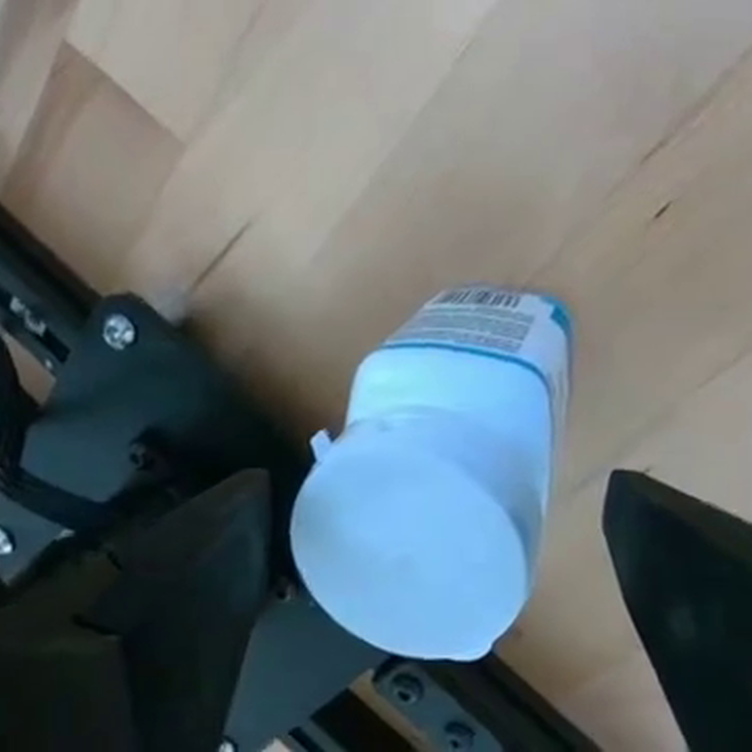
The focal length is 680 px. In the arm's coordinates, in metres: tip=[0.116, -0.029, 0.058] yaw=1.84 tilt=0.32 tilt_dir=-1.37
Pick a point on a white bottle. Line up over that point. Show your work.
White bottle: pixel (420, 510)
Where the gripper would land: (425, 500)
Offset right in the picture: about 0.001 m
Offset up in the picture: about 0.003 m
Picture right, in the arm's axes = (cos(yaw), sin(yaw)) = (cos(1.84), sin(1.84)) = (-0.266, 0.964)
Picture up, in the arm's axes = (-sin(yaw), cos(yaw)) = (-0.964, -0.266)
Move = offset right * picture right + offset up * picture up = 0.001 * (-0.266, 0.964) + 0.003 * (-0.964, -0.266) = (-0.003, 0.000) m
Target = tip + move = (0.116, -0.029) + (-0.003, 0.000) = (0.113, -0.029) m
Distance to move = sqrt((-0.003)^2 + 0.000^2) = 0.003 m
Lined up before the move (within 0.02 m)? 0.003 < 0.02, so yes
